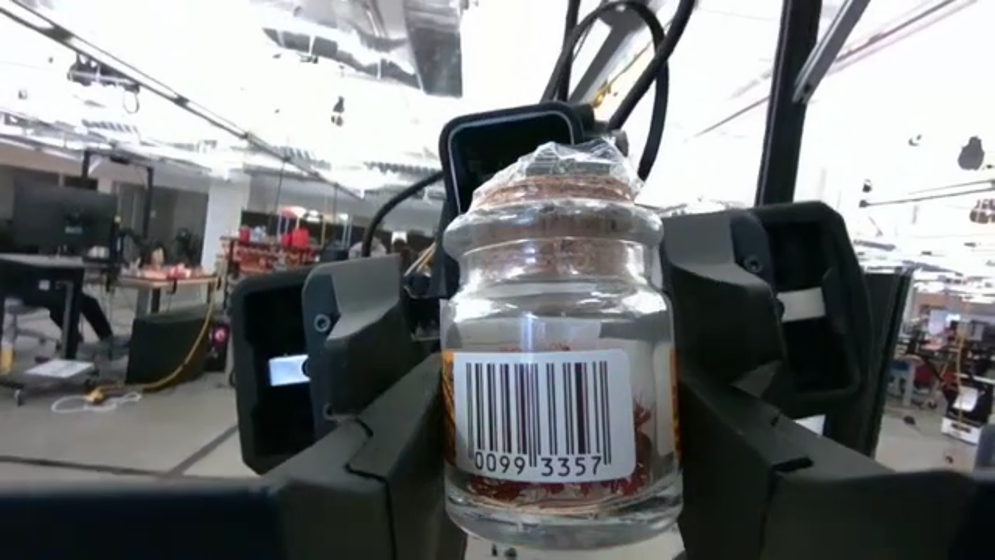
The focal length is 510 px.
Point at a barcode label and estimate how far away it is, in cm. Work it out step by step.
Pixel: (544, 402)
Endpoints: (456, 417), (632, 415)
Apparent size = sqrt((632 - 456)**2 + (417 - 415)**2) = 176 px
Physical size ~ 2.8 cm
Distance = focal length * physical size / apparent size = 510 * 2.8 / 176 = 8.1 cm
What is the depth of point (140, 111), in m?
5.17
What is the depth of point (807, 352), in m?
0.15
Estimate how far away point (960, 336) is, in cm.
475.5
